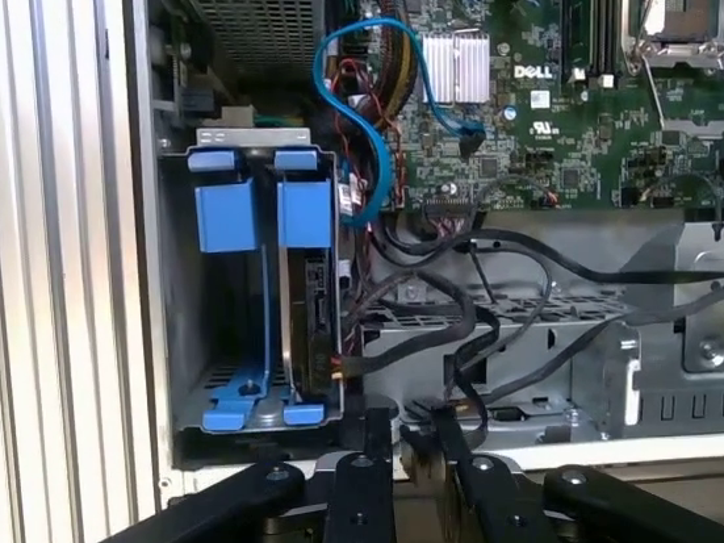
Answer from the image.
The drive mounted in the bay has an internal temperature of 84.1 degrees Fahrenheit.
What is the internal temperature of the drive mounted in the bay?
84.1 degrees Fahrenheit
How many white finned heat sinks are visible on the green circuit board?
There is one white finned heat sink visible on the circuit board.
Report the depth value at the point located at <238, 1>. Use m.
0.205 m.
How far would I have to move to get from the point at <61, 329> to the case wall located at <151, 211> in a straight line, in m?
0.211 m.
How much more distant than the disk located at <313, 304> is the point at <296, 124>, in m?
0.059 m.
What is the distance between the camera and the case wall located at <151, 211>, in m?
0.195 m.
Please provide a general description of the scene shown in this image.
The image shows the inside of an open computer case, with a green circuit board at the upper right and a metal drive bay with blue plastic parts at the left. Black cables and a blue cable run through the metal chassis. Black gripper fingers are visible at the bottom edge, and a ridged, pale surface lies to the left of the case.
